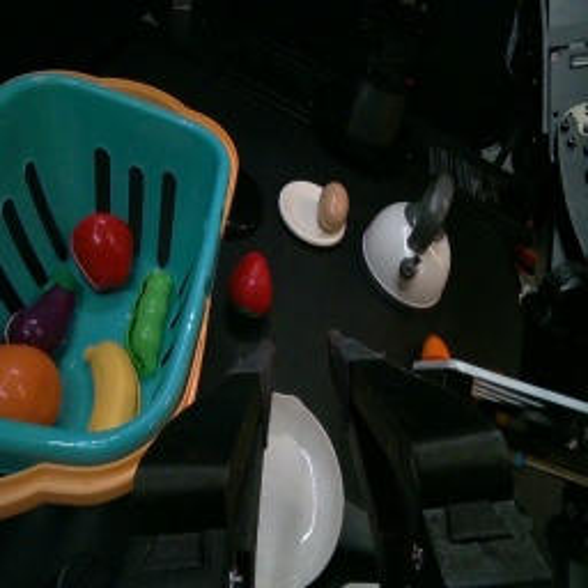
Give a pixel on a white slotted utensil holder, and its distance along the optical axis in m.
Not in the image.

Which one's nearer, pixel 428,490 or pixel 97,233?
pixel 428,490

